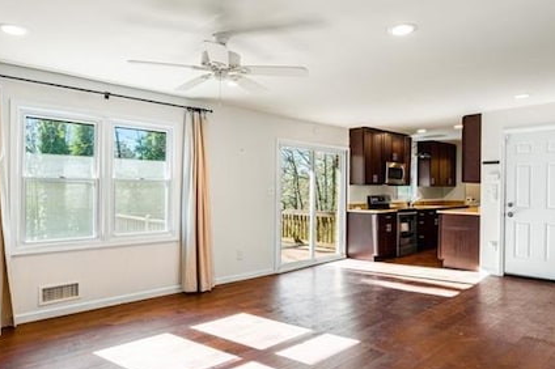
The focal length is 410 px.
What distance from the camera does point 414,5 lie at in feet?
9.08

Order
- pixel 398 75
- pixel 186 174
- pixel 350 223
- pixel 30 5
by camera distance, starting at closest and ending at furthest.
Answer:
pixel 30 5, pixel 398 75, pixel 186 174, pixel 350 223

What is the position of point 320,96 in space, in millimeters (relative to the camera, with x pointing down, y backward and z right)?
(-1094, -5262, 522)

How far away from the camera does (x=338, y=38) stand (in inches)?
130

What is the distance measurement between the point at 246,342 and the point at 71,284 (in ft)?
6.97

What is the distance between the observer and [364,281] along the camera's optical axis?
5.81 meters

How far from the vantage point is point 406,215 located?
830 cm

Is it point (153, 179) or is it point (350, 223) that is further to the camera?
point (350, 223)

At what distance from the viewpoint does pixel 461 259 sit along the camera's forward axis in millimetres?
6746

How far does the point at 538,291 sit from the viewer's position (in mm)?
5322

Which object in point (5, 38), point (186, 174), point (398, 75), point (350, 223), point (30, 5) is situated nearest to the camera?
point (30, 5)

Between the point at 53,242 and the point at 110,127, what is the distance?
142cm

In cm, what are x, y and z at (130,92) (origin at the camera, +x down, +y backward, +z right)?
(-107, -478, -173)

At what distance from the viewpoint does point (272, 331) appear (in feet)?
12.2

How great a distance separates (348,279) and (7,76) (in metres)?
4.87

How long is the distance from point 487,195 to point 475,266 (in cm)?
115

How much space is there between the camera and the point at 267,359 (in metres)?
3.08

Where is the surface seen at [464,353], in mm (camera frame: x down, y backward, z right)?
(1354, -3236, 1479)

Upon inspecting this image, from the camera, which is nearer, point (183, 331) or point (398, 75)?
point (183, 331)

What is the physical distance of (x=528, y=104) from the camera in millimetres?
5922

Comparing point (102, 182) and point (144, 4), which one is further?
point (102, 182)

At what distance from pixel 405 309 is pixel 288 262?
2617 mm

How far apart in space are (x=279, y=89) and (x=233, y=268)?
8.47 ft
